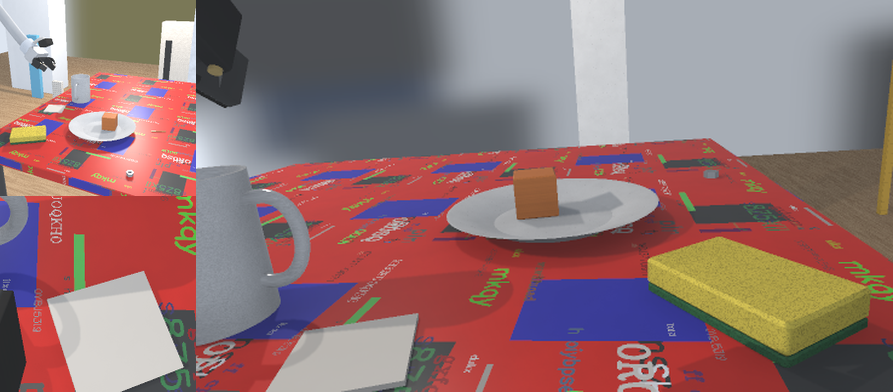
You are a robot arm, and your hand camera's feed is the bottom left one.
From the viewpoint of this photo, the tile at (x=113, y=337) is 23.8 centimeters away.
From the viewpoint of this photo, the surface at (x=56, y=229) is 26.1 centimeters away.
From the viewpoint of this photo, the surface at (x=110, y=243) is 26.3 centimeters away.
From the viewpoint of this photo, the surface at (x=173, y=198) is 28.3 centimeters away.
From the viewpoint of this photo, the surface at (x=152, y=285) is 25.7 centimeters away.
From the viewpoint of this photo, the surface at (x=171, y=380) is 23.7 centimeters away.
